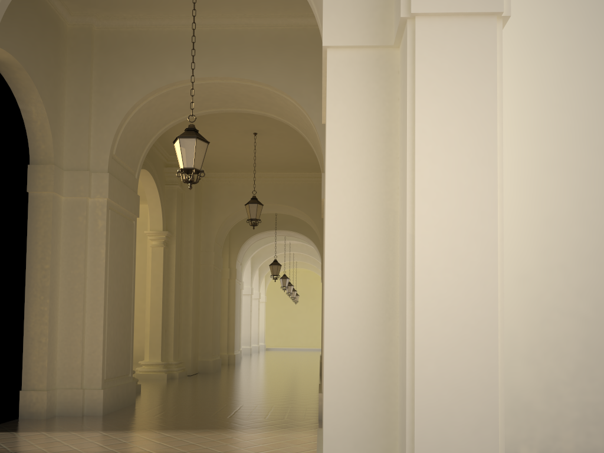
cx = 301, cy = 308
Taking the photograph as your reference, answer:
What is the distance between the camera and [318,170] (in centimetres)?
1661

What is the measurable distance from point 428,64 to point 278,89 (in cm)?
556

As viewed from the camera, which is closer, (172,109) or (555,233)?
(555,233)

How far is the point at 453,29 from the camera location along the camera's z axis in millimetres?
3523

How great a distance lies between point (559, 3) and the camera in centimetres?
532

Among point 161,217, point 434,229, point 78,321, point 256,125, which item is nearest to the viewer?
point 434,229

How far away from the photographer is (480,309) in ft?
11.3

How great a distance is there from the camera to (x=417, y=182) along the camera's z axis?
3.49 metres

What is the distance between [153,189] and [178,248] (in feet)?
6.44

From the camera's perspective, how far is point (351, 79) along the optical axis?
3.94m

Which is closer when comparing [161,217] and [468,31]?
[468,31]

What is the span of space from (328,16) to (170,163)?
12.4 m

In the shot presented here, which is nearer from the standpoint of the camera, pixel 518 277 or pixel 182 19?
pixel 518 277

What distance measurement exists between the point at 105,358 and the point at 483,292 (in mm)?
6907

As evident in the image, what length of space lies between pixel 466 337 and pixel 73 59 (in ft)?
27.4

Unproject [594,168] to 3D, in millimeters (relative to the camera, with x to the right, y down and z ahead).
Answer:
(2960, -1417, 5232)

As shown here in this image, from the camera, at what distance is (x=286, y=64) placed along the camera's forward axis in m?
8.57

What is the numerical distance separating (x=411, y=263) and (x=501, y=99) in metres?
1.28

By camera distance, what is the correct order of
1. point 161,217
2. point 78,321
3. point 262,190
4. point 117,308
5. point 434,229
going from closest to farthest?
point 434,229 < point 78,321 < point 117,308 < point 161,217 < point 262,190

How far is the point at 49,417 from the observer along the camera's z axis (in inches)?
319

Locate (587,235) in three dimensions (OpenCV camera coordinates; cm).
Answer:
(287, -74, 521)

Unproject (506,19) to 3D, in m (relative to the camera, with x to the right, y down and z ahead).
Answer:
(1.41, -2.00, 3.57)

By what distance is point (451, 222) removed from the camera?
3.47 metres
